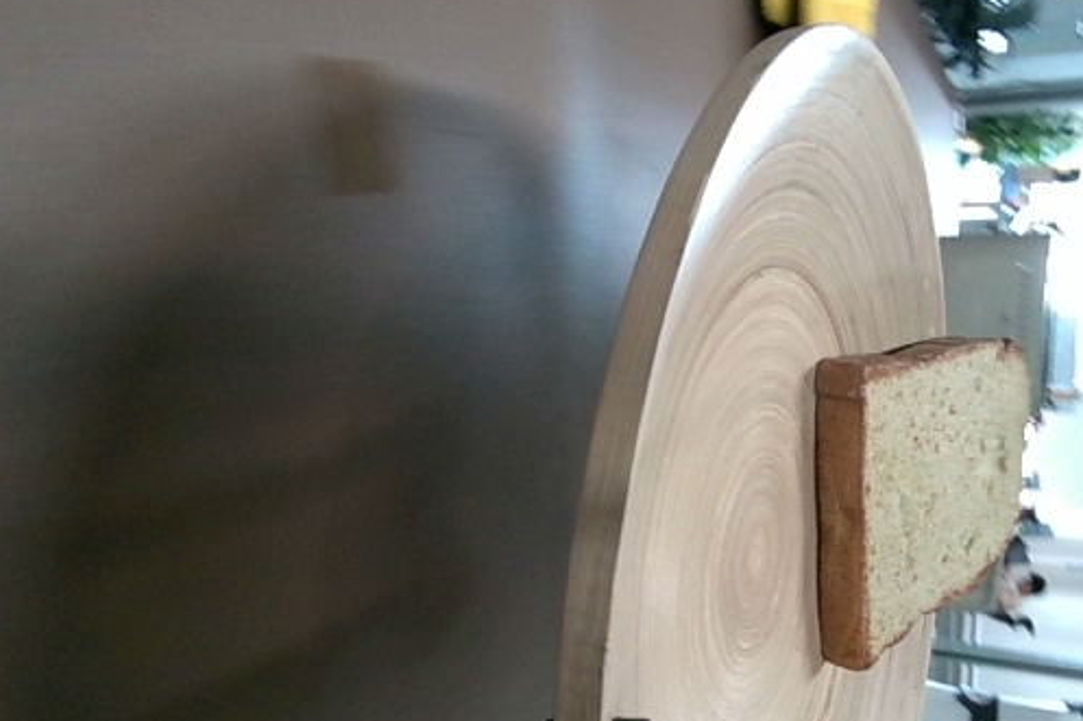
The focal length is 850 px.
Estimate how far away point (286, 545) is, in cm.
18.4
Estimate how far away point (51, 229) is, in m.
0.135
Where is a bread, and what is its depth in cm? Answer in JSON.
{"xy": [922, 423], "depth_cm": 31.2}
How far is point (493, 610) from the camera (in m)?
0.261
